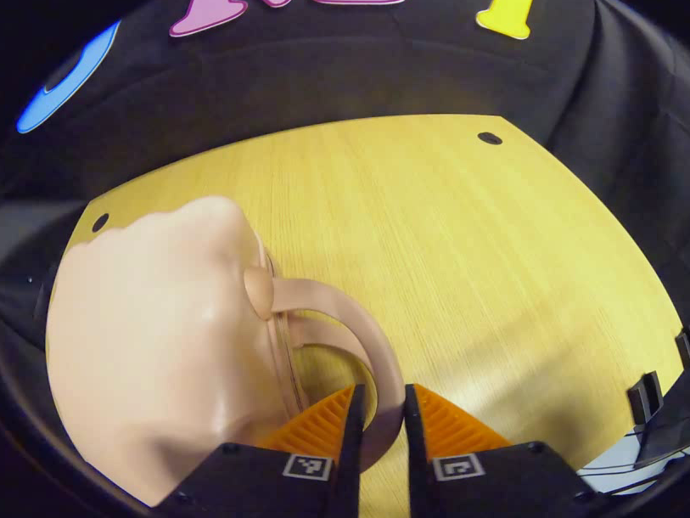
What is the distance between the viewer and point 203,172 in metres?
0.37

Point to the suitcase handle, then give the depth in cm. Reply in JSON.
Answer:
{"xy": [363, 324], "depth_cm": 13.7}

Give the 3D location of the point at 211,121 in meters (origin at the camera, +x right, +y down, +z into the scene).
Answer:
(-0.209, -0.233, 0.325)

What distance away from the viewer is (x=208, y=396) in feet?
0.35

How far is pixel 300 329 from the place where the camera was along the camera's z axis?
0.602 ft

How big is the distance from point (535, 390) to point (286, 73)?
0.50m

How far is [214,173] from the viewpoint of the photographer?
1.190 feet

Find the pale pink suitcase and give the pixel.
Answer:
(156,337)

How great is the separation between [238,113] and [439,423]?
447 millimetres

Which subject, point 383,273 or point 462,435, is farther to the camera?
point 383,273

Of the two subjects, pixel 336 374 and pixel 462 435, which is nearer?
pixel 462 435

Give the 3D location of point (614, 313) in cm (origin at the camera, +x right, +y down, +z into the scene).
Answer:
(30.9, 7.2, 19.1)

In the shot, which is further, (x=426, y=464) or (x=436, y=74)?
(x=436, y=74)

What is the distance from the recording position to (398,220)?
0.28 metres

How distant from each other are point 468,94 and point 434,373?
0.49 m

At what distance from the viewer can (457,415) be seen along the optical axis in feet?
0.28

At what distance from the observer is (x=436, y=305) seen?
22.4cm

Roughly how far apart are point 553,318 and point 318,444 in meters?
0.25

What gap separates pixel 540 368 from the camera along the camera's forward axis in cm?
17.9
